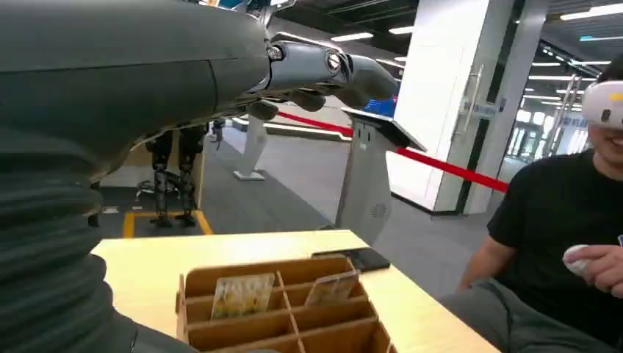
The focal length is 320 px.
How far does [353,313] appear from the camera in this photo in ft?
1.186
